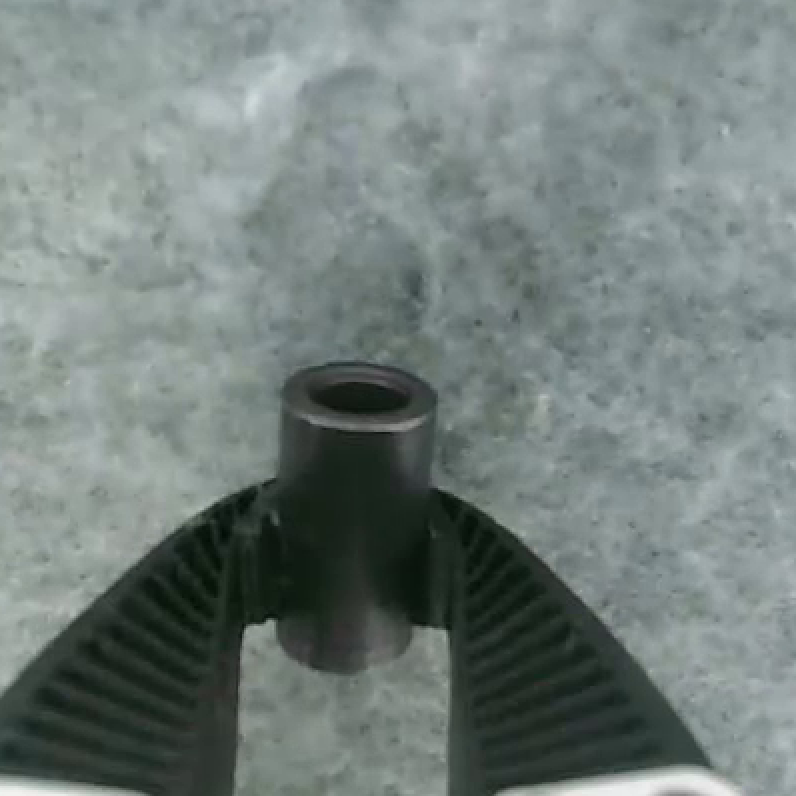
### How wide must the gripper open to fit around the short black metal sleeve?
about 0.8 inches

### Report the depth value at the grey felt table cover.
about 4.9 inches

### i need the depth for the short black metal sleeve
about 4.1 inches

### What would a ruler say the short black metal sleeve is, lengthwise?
about 1.5 inches

